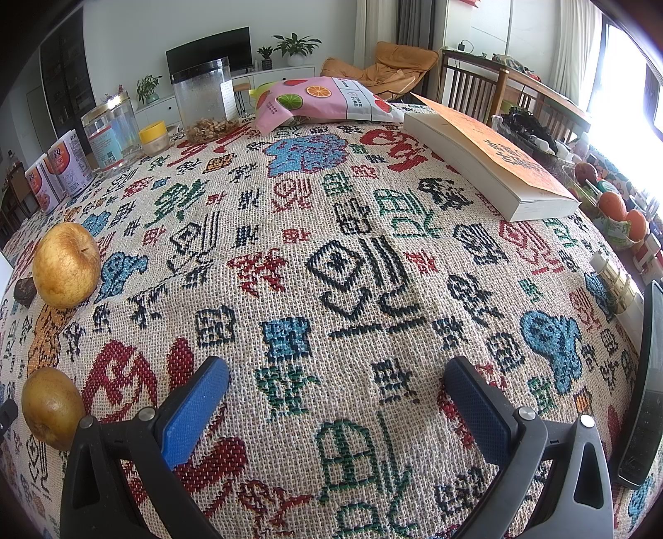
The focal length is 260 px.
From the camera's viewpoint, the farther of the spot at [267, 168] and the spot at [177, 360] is the spot at [267, 168].
